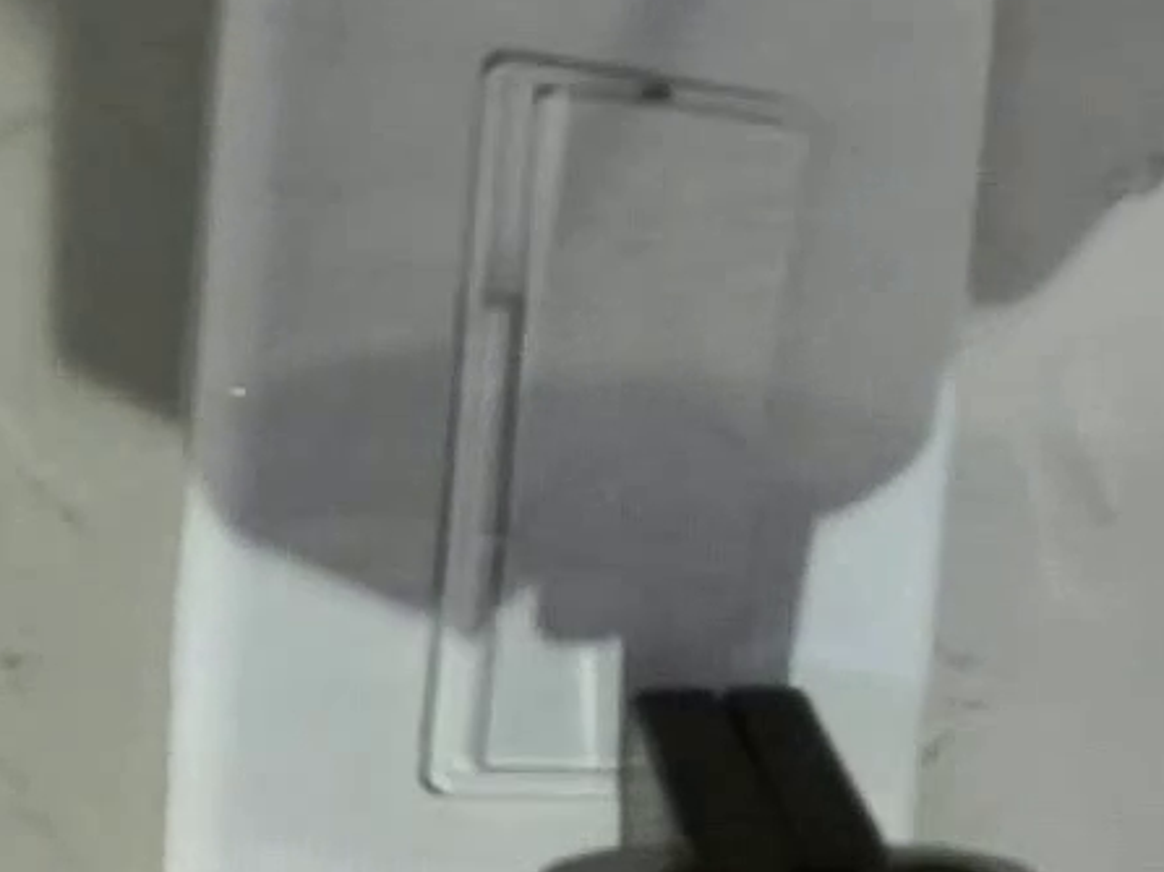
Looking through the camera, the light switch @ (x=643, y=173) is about 18.1 cm away.
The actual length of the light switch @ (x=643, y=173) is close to 6.8 cm.
